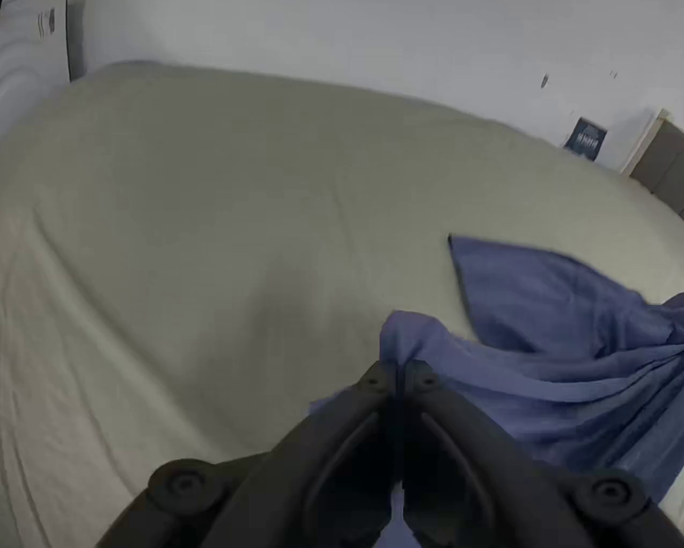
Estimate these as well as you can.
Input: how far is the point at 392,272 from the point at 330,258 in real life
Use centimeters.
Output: 6.6 cm
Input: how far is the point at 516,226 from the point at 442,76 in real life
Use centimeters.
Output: 59.3 cm
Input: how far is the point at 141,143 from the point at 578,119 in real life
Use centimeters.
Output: 127.3 cm
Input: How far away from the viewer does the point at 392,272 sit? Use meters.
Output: 0.319 m
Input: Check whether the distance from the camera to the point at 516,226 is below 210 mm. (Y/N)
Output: N
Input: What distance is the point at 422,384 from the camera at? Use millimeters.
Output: 90 mm
